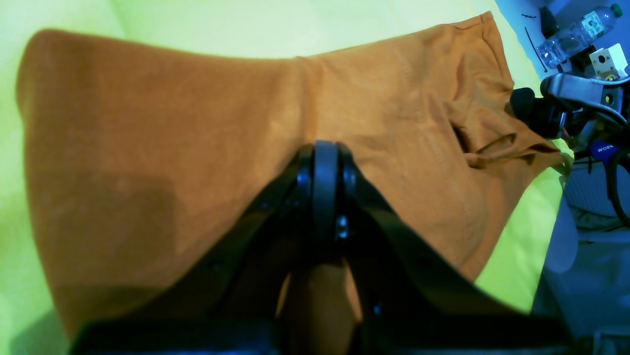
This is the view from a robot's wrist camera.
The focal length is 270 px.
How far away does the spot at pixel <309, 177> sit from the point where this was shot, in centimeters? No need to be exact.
10 cm

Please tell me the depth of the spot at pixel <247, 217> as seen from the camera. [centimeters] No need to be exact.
8 cm

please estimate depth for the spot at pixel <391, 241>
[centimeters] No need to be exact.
7 cm

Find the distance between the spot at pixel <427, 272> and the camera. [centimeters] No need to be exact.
6 cm

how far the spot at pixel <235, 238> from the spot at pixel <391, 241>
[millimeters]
41 mm

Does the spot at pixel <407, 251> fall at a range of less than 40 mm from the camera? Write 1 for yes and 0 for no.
0

